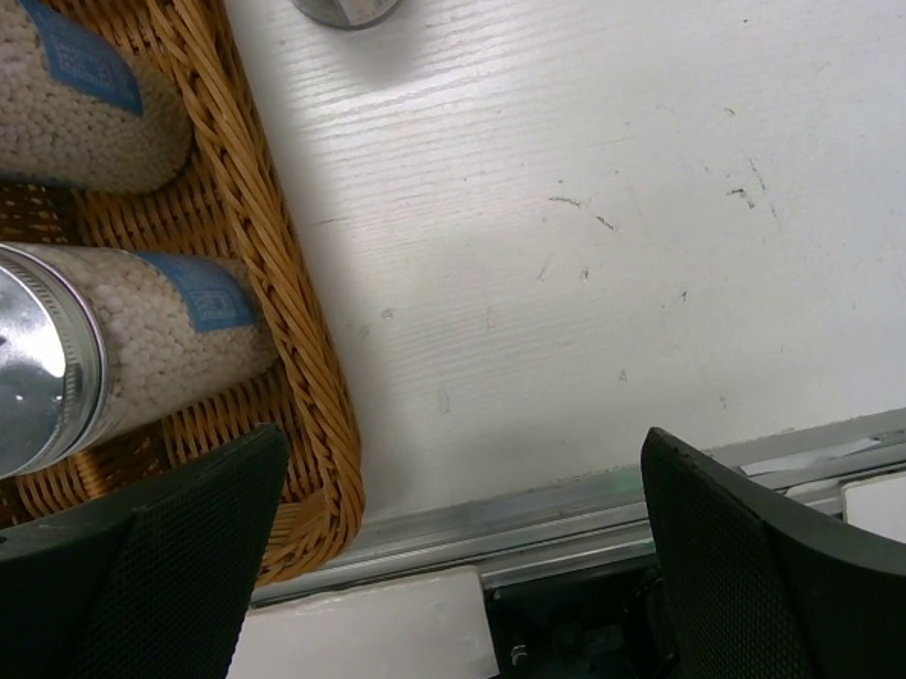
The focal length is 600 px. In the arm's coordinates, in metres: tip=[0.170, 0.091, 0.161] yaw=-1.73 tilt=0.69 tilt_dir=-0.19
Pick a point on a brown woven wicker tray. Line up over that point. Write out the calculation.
Brown woven wicker tray: pixel (188, 212)
Going straight down, the gripper lands at: (469, 348)
Offset right in the image ≈ -0.132 m
Offset up in the image ≈ 0.065 m
Image right, in the arm's axes = (cos(yaw), sin(yaw)) = (cos(-1.73), sin(-1.73)) = (-0.159, -0.987)
Image up, in the arm's axes = (-sin(yaw), cos(yaw)) = (0.987, -0.159)
Move = offset right × image right + offset up × image up = -0.132 × (-0.159, -0.987) + 0.065 × (0.987, -0.159) = (0.085, 0.120) m
Target = tip + move = (0.170, 0.091) + (0.085, 0.120) = (0.255, 0.211) m
Distance to move = √(0.085² + 0.120²) = 0.147 m
Lined up before the move (within 0.02 m)? 0.147 ≥ 0.02, so no
